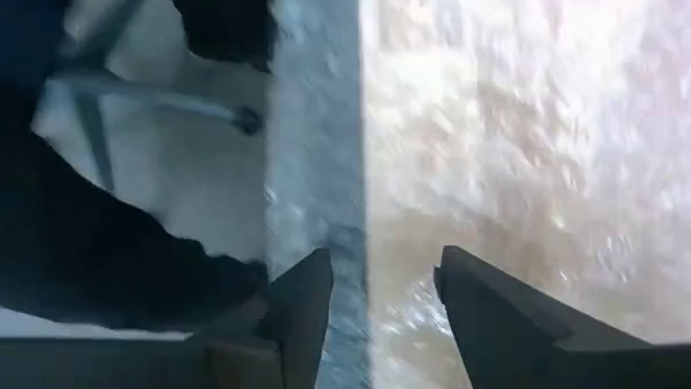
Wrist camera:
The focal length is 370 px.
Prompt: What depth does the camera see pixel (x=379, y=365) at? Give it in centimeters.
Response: approx. 12.7 cm

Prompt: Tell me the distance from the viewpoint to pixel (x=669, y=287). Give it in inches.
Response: approx. 4.2 in

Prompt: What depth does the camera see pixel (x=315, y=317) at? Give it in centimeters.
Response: approx. 7.7 cm

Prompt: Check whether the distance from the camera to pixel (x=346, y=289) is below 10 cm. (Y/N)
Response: N

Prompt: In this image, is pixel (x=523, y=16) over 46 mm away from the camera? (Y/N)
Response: Y

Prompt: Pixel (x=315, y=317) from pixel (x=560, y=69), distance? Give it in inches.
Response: approx. 4.0 in

